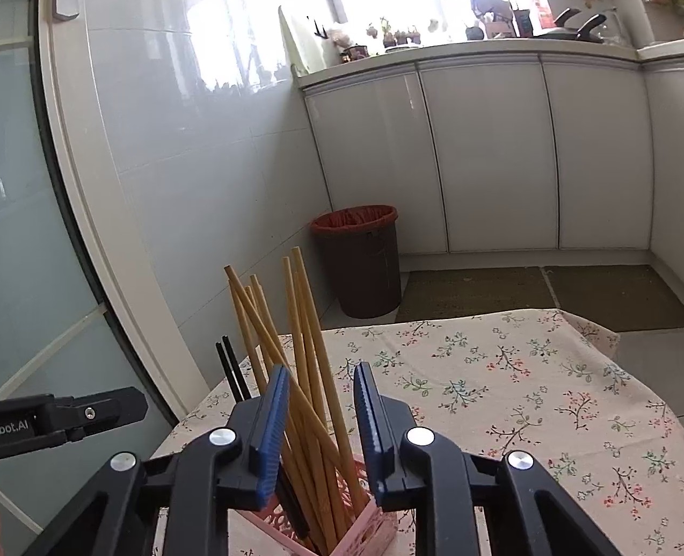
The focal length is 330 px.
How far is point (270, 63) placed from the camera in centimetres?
84.9

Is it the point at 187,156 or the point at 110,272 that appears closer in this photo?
the point at 110,272

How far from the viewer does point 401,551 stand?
0.635 ft

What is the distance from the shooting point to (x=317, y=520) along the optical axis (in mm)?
183

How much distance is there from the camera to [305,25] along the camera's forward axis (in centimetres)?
106.0

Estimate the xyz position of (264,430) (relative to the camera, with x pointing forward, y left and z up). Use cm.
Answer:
(8.1, 2.0, -4.1)

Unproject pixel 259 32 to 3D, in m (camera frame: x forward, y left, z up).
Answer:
(0.790, 0.237, 0.760)

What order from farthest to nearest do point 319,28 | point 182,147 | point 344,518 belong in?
point 319,28
point 182,147
point 344,518

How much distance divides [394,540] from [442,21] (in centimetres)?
181.9

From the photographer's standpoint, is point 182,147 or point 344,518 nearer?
point 344,518

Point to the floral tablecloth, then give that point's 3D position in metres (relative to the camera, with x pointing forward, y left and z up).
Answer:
(543, 395), at (0.298, -0.223, -0.124)

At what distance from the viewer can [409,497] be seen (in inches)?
2.36

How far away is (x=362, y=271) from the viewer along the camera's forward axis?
950mm

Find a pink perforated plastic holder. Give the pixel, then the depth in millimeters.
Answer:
(353, 539), 136 millimeters

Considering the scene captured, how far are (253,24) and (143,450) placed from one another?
3.560ft

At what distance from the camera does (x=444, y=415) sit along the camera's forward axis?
0.32 metres

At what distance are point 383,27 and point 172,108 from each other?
4.275 ft

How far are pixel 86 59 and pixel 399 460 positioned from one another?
501 millimetres

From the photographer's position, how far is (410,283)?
1150mm
